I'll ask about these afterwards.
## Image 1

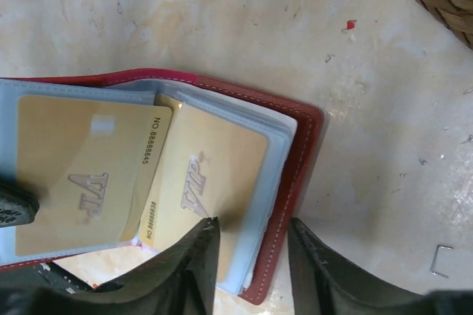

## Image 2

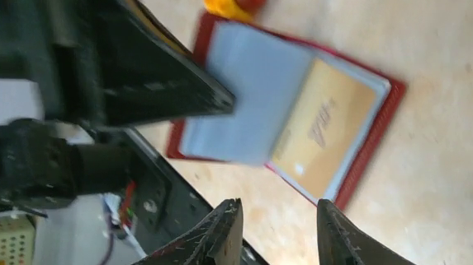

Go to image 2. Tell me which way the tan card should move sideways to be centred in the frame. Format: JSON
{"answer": "left"}
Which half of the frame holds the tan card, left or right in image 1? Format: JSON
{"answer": "left"}
